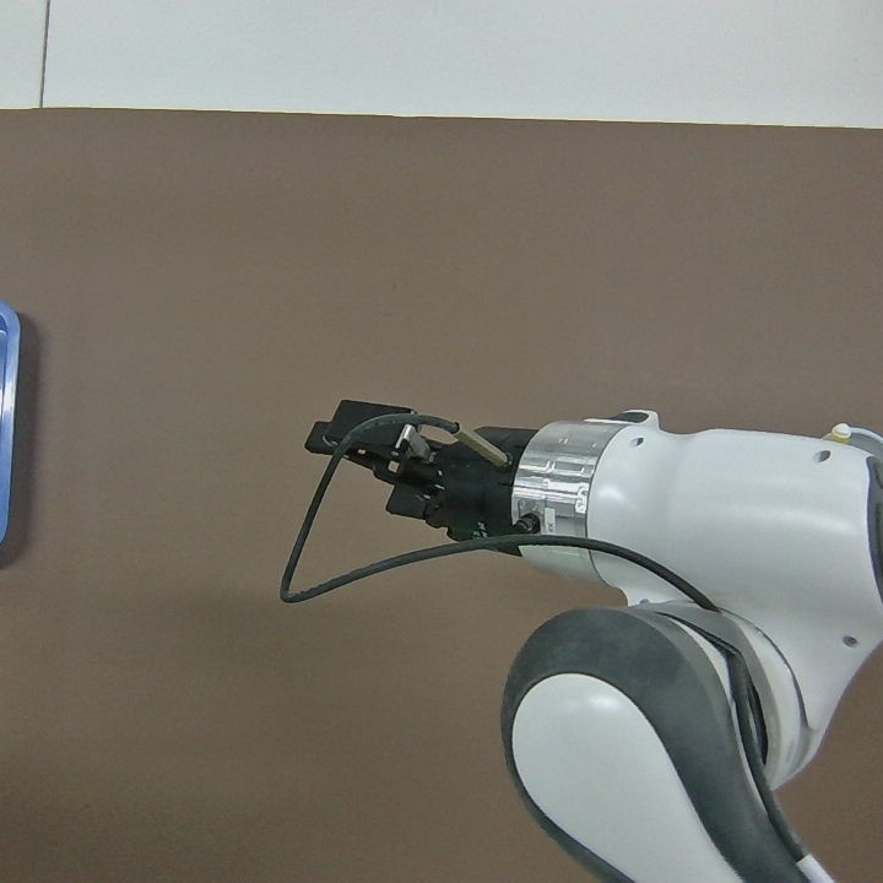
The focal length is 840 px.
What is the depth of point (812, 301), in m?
0.902
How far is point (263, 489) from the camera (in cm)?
87.6
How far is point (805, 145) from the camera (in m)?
0.931
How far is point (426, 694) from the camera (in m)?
0.847
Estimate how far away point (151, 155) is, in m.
0.925
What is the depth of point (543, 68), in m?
0.945
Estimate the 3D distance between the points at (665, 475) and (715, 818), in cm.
15.5
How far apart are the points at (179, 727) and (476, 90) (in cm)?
75.1
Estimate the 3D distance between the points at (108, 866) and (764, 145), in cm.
102.2
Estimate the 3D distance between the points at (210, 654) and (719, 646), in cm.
60.7
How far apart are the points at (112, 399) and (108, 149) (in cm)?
28.1
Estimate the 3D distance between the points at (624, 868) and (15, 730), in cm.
69.2
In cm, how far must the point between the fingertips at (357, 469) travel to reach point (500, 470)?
15.4
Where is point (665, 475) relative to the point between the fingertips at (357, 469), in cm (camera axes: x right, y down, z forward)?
15.5, -0.4, -20.5
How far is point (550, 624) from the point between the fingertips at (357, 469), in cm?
26.3
